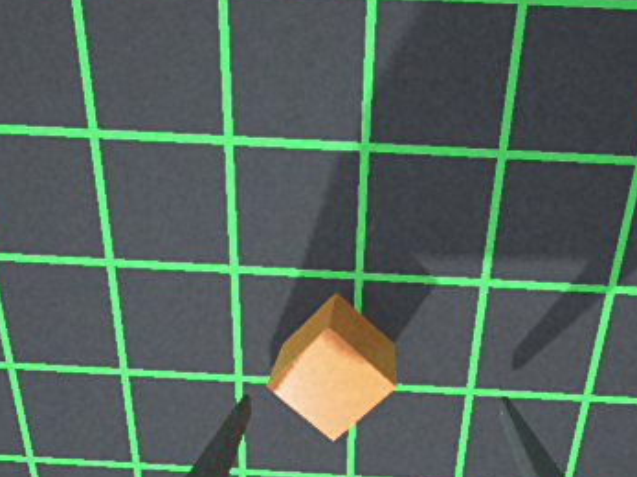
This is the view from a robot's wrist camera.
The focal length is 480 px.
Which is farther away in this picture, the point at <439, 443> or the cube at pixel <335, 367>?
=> point at <439, 443>
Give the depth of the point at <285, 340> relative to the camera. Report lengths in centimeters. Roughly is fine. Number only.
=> 16
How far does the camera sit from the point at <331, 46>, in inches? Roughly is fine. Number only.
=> 5
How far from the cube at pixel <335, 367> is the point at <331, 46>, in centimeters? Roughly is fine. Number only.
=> 9
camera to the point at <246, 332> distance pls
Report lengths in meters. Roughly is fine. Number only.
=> 0.16
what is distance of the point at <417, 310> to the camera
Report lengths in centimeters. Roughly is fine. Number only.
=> 15
